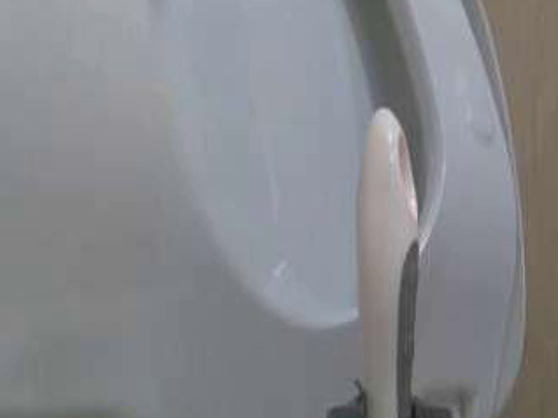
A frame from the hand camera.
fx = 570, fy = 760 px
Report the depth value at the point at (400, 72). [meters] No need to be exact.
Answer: Its depth is about 0.41 meters.
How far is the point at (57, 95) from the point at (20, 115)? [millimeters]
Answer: Around 16 millimeters, point to point.
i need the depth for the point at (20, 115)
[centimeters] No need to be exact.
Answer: Estimated at 25 centimeters.
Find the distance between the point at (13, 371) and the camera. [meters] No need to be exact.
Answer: Roughly 0.26 meters.
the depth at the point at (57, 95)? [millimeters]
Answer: Looks like 257 millimeters.
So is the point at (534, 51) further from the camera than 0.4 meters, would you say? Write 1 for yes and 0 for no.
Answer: 1
